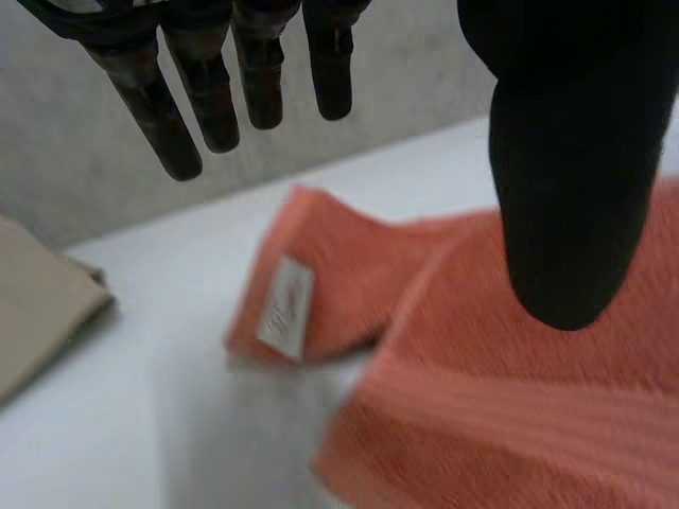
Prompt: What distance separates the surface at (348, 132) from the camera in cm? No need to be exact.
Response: 75 cm

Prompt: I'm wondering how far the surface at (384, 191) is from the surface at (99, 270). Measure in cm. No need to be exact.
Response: 33 cm

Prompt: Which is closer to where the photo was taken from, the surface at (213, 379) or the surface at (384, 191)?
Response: The surface at (213, 379)

